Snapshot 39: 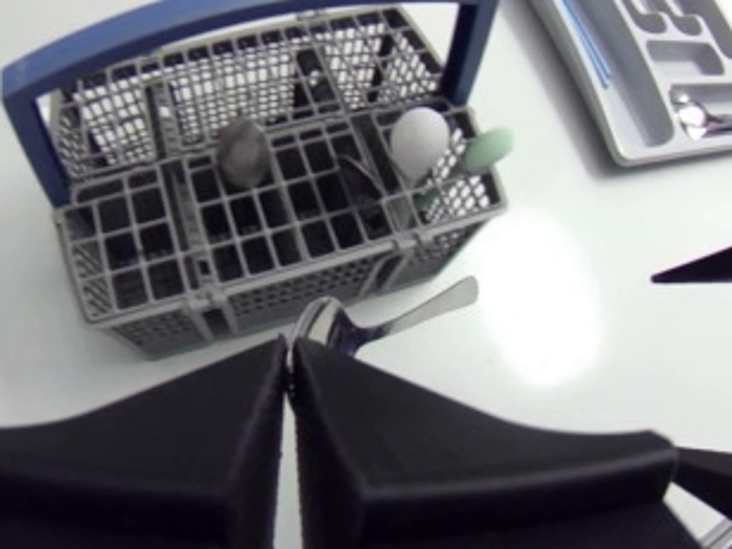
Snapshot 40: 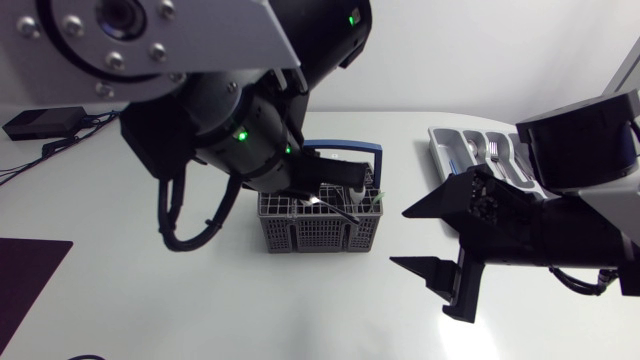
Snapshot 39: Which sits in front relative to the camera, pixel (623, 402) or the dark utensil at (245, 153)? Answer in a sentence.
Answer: Of pixel (623, 402) and the dark utensil at (245, 153), the camera is closer to the dark utensil at (245, 153).
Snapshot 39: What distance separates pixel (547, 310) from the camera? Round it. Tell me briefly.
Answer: Pixel (547, 310) has a depth from the camera of 39 cm.
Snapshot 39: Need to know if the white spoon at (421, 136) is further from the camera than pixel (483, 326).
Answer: no
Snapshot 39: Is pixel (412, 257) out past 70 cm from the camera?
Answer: no
